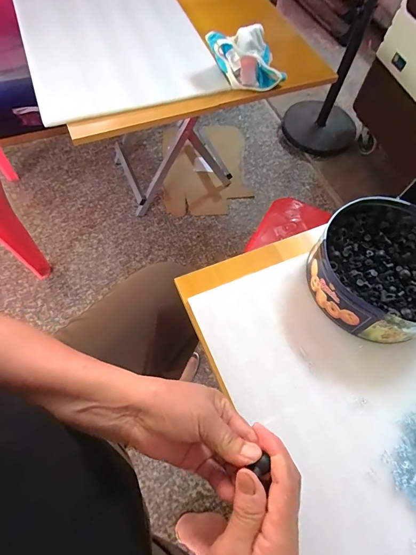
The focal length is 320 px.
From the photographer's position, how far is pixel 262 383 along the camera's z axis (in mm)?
405

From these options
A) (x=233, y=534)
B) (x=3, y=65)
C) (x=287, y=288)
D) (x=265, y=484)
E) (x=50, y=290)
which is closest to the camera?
(x=233, y=534)

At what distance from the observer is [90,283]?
1011 mm

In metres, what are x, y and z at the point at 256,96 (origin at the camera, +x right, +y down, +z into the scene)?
(0.108, -0.398, 0.700)

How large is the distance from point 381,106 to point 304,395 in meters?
1.147

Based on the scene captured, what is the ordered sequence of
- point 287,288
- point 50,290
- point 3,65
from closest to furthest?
point 287,288, point 50,290, point 3,65

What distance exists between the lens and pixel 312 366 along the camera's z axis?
41.4 cm

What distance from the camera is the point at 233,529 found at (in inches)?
8.98

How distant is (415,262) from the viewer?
1.492 feet

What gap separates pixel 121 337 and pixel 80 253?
0.646 meters

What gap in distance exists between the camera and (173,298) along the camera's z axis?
0.515m

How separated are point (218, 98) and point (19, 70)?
90.8 centimetres

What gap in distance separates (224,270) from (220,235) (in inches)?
26.31

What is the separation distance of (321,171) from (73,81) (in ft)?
3.364

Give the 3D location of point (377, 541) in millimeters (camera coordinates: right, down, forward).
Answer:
(179, 279, 335)

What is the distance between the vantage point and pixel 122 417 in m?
0.265

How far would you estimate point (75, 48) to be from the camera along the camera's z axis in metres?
1.114

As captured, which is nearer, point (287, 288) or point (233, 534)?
point (233, 534)

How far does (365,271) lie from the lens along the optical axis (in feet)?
1.467

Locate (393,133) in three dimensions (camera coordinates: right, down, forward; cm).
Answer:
(65.2, -50.7, 111.5)

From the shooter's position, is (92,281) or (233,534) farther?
(92,281)

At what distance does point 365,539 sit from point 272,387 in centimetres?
17.5

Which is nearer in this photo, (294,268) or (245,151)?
(294,268)
